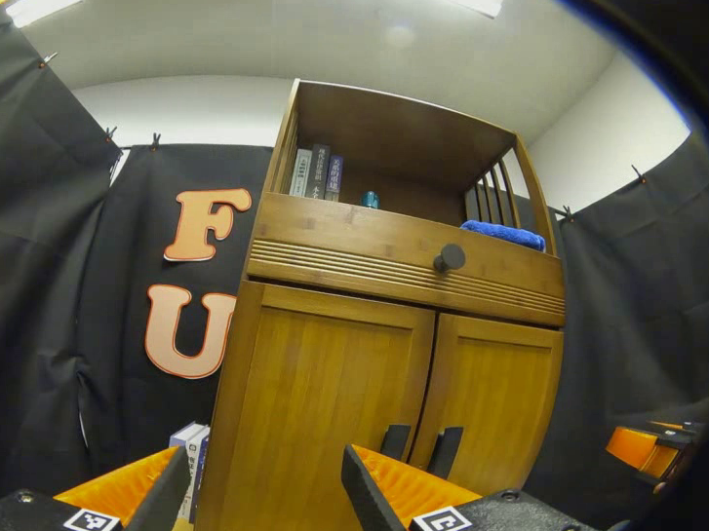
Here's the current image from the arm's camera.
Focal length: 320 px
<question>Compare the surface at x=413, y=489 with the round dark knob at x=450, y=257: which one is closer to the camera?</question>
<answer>the surface at x=413, y=489</answer>
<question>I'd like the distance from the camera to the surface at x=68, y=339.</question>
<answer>0.612 metres</answer>
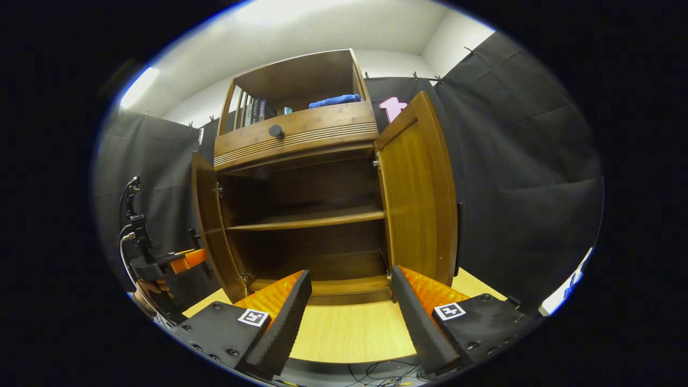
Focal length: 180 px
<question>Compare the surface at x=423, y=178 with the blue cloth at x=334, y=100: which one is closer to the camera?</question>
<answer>the surface at x=423, y=178</answer>
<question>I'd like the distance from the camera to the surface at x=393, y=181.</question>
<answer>0.368 metres</answer>
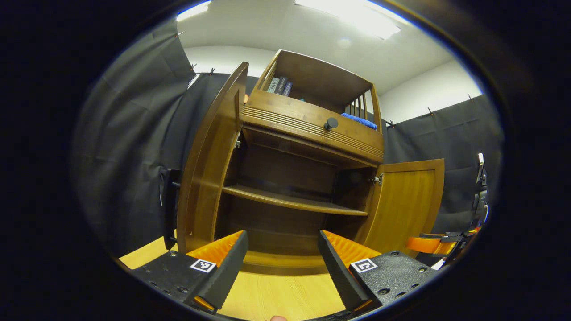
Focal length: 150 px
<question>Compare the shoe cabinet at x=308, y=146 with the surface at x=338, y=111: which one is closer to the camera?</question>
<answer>the shoe cabinet at x=308, y=146</answer>
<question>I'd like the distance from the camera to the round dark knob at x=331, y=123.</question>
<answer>0.400 metres</answer>
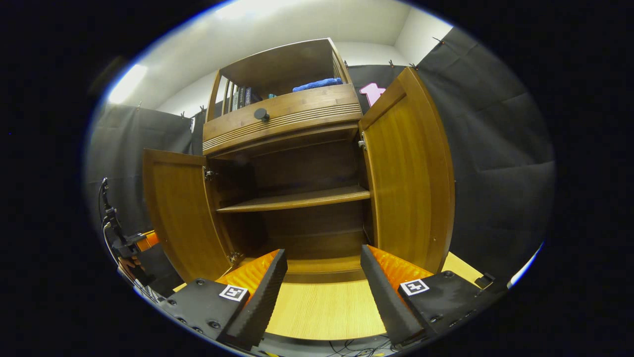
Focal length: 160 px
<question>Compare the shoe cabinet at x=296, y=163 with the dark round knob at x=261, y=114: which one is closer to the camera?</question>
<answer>the dark round knob</answer>
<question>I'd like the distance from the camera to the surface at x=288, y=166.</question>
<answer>0.840 metres</answer>
